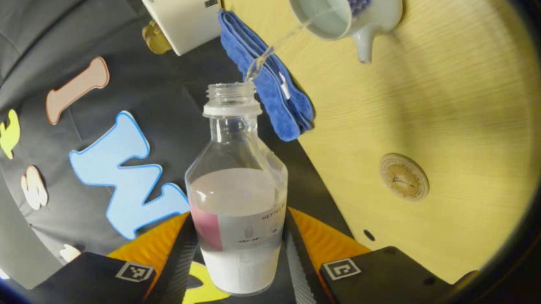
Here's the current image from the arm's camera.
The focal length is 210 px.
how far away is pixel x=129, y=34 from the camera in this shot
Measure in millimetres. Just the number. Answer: 448
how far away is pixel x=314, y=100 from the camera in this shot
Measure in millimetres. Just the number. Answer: 391
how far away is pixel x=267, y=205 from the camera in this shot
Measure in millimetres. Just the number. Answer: 104
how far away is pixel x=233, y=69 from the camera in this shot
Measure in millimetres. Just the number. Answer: 521
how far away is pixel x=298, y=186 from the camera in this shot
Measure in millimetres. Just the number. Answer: 601
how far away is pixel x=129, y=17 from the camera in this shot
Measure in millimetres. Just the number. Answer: 391
